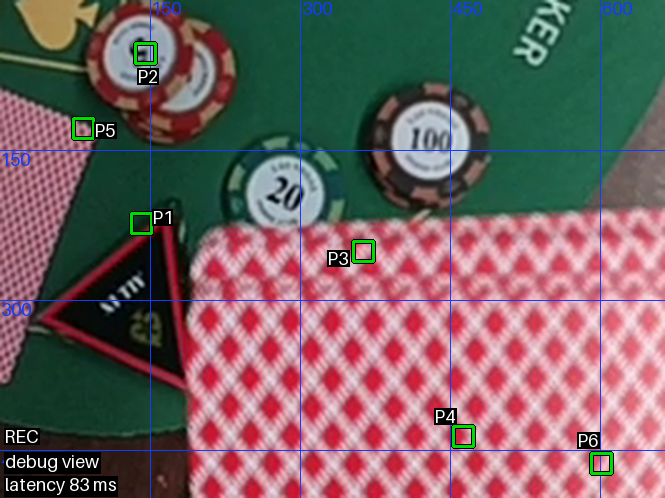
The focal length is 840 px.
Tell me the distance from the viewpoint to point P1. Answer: 29.6 cm.
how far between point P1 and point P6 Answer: 24.0 cm.
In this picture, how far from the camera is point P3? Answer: 8.3 cm.
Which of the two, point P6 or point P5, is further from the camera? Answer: Point P5.
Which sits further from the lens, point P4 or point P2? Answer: Point P2.
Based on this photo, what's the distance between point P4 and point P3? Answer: 2.0 cm.
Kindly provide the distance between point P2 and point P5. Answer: 3.8 cm.
